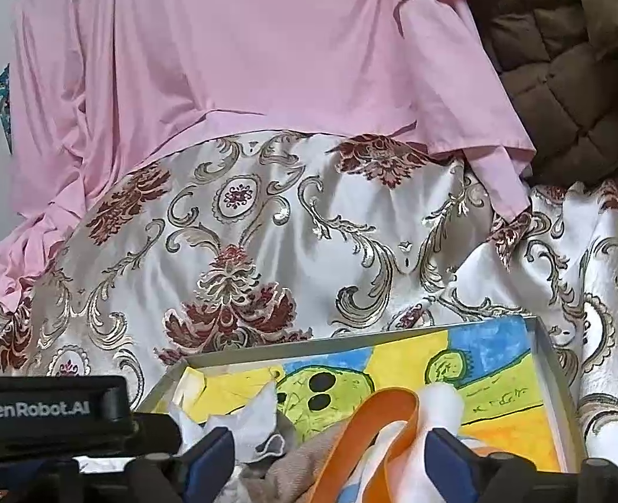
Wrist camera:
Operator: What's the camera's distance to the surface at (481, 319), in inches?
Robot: ~14.0 in
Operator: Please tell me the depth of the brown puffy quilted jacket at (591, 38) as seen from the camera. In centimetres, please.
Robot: ~36.7 cm
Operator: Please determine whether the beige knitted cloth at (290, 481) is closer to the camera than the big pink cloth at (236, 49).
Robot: Yes
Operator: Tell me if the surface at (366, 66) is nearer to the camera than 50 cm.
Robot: No
